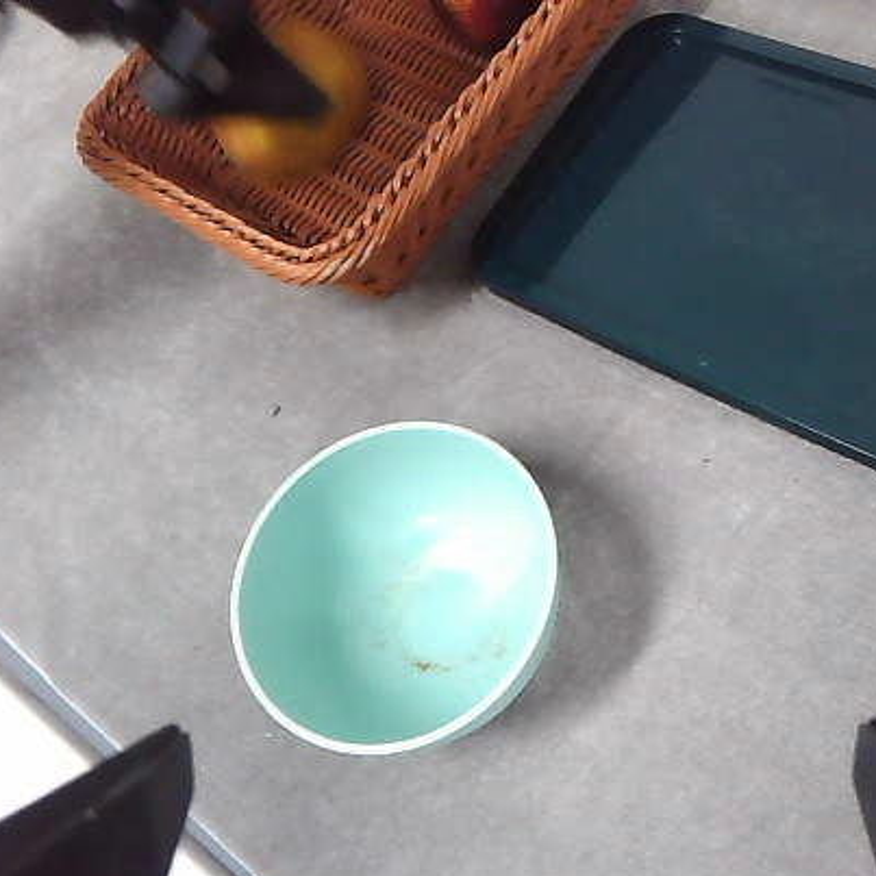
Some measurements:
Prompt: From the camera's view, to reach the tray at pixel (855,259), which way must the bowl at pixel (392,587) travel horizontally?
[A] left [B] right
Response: [B] right

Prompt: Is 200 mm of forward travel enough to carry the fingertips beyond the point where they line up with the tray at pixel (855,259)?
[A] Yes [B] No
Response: [B] No

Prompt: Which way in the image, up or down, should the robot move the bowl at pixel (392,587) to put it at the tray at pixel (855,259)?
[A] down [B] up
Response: [B] up

